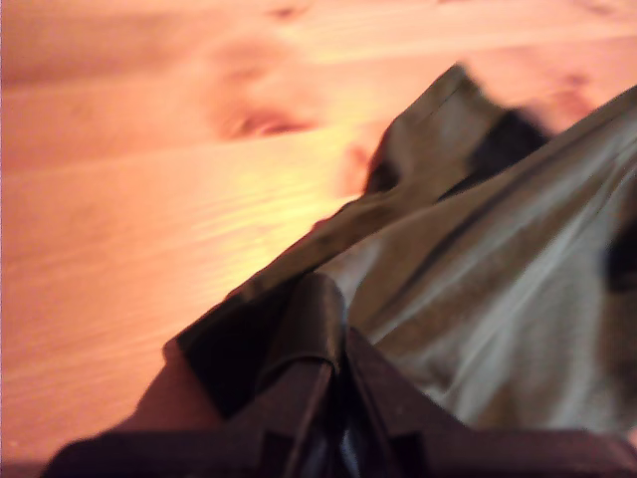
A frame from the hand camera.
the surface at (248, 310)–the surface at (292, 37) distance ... 19.5 centimetres
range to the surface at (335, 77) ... 30.4 centimetres
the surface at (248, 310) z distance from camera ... 21.9 centimetres
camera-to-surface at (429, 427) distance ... 7.8 centimetres
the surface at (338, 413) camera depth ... 11.0 centimetres
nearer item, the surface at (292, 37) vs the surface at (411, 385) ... the surface at (411, 385)
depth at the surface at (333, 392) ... 11.0 centimetres
